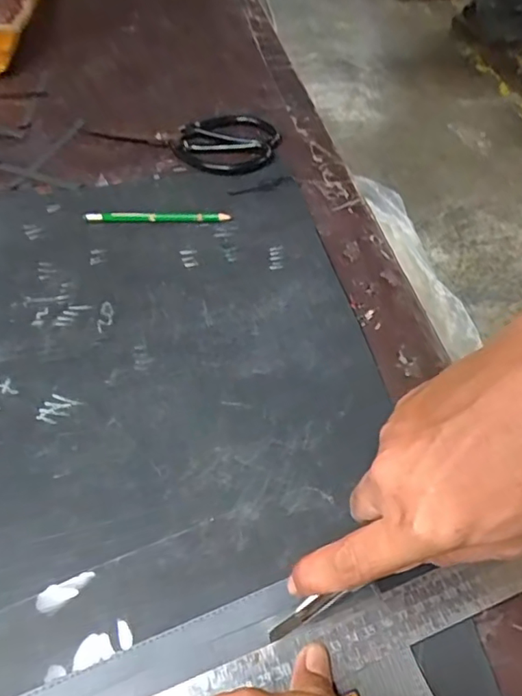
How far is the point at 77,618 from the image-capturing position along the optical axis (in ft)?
0.975

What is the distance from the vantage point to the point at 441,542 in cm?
22.3

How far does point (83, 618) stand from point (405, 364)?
0.876 ft

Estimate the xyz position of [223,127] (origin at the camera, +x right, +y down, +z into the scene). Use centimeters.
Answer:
(-4.3, -25.4, 62.9)

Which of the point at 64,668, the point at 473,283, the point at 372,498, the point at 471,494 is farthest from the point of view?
the point at 473,283

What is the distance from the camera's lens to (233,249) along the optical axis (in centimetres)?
48.6

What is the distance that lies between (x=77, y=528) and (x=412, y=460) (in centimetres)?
20.9

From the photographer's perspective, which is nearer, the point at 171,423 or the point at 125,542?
the point at 125,542

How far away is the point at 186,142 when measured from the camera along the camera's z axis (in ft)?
1.961

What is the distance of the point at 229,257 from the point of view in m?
0.480

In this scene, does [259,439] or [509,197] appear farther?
[509,197]

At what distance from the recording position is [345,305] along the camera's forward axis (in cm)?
44.3

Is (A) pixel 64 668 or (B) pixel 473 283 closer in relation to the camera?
(A) pixel 64 668

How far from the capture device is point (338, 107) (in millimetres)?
2402

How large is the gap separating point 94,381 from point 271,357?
0.131 metres

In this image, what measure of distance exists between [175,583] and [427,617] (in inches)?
5.49

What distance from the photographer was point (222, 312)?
0.437 meters

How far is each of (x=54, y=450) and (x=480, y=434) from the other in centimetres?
27.4

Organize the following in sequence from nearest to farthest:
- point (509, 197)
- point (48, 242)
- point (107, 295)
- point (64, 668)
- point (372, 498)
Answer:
point (372, 498) → point (64, 668) → point (107, 295) → point (48, 242) → point (509, 197)

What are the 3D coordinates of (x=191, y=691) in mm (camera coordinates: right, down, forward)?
(-35, 173, 274)

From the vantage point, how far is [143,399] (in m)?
0.390

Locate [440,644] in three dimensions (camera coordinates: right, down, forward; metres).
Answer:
(0.094, 0.155, 0.285)

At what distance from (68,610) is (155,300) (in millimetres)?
238
